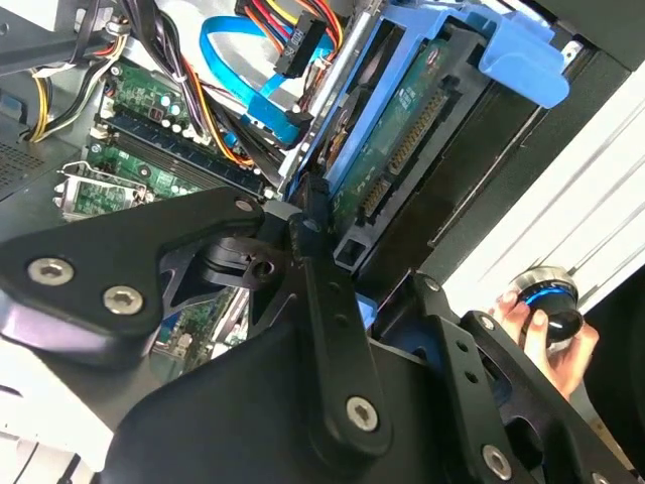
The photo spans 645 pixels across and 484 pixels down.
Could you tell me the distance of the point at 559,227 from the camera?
39.7cm

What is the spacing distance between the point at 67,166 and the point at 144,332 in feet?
1.098

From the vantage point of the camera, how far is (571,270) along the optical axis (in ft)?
1.389

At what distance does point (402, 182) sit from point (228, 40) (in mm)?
262

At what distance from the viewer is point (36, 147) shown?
329 millimetres

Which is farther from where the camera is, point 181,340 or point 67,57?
point 181,340

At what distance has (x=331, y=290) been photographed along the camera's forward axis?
8.7cm

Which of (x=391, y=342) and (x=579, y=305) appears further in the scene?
(x=579, y=305)

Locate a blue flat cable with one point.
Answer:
(238, 88)

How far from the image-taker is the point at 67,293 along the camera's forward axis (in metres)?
0.061

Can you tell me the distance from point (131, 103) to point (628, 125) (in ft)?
1.388

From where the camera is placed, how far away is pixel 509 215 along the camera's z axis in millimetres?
392

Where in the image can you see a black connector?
[301,45]

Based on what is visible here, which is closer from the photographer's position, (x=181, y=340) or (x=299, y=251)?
(x=299, y=251)

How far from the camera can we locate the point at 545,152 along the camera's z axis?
177 millimetres

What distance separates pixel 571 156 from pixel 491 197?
232 millimetres

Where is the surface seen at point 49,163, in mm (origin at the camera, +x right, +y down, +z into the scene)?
(-221, -62, 323)

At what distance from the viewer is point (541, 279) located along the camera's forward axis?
0.412 m

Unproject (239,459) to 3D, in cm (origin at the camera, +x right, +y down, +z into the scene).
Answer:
(-1.1, 3.1, 5.6)
